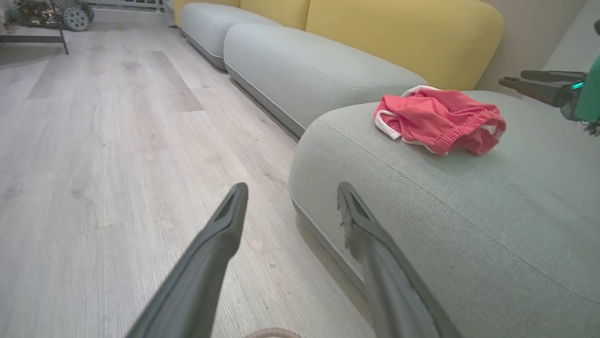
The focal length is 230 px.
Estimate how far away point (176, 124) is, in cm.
103.5
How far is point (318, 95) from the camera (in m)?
0.851
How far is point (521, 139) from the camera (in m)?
0.524
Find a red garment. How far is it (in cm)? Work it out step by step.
Position in the image: (438, 119)
Opposite edges: (382, 99), (498, 140)
Size in pixels = √((498 - 382)² + (140 - 99)²) = 123 px
Actual size ≈ 21.0 cm
Depth = focal length × actual size / size in pixels = 230 × 21.0 / 123 = 39.3 cm
